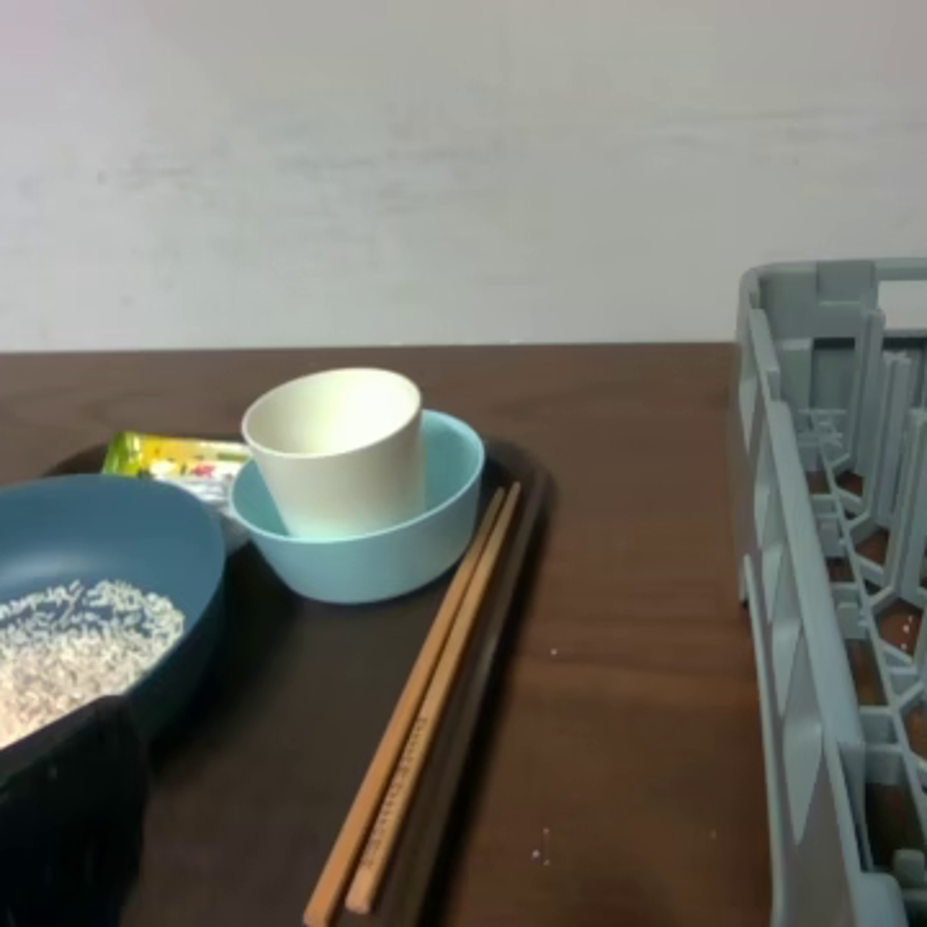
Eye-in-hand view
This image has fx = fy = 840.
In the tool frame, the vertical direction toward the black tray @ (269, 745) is down.
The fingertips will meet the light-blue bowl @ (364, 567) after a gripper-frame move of 78 mm left, 119 mm down and 233 mm forward.
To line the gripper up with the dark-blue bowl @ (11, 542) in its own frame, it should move 258 mm left and 131 mm down.
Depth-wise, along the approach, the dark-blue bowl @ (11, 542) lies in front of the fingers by 273 mm.
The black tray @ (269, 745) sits 252 mm from the gripper's fingertips.
